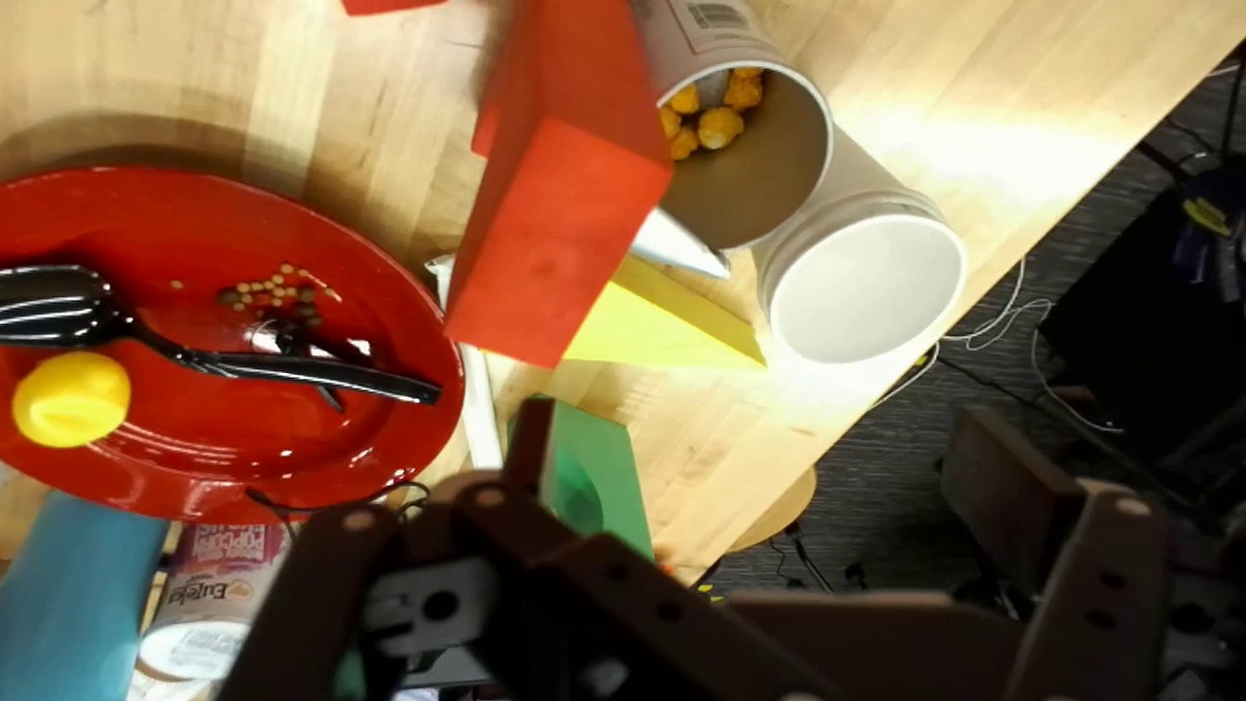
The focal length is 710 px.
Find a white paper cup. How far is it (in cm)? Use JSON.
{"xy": [862, 261], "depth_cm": 27.8}
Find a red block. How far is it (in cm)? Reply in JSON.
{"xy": [572, 142], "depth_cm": 16.6}
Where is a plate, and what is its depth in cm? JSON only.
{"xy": [183, 235], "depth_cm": 32.9}
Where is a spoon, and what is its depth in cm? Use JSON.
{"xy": [62, 313], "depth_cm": 32.6}
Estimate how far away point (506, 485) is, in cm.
11.8
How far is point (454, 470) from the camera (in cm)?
48.5
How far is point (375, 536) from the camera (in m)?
0.10
